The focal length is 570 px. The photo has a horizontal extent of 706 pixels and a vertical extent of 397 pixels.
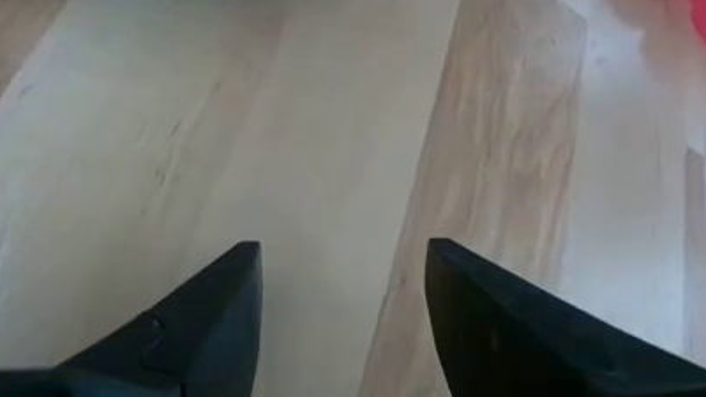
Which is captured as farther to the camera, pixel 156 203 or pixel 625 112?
pixel 625 112

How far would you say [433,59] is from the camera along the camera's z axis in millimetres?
151

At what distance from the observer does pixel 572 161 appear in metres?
0.164

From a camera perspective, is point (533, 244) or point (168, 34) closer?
point (168, 34)

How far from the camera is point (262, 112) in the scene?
4.83 inches

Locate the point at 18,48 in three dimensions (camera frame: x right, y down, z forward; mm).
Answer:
(-64, -29, 102)

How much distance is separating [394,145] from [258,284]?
56 mm

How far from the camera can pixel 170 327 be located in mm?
69

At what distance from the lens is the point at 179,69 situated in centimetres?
11.6

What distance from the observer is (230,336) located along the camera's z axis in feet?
0.249

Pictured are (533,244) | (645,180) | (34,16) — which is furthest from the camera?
(645,180)

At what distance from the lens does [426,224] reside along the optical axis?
13.4 cm

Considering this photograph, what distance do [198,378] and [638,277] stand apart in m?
0.135

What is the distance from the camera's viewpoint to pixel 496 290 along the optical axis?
0.084 m

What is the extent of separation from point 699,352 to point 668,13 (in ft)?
0.387

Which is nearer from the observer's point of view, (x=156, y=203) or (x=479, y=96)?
(x=156, y=203)

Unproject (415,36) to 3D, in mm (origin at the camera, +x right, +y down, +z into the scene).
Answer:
(16, -43, 150)

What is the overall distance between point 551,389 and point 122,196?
0.256ft

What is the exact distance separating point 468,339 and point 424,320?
0.039 metres

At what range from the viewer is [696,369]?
6.5 centimetres

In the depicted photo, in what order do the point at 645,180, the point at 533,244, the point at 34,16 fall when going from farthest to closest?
the point at 645,180 > the point at 533,244 > the point at 34,16

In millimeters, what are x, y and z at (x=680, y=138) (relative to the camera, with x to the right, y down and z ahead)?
(103, -19, 190)

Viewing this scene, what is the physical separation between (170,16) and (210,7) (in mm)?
10
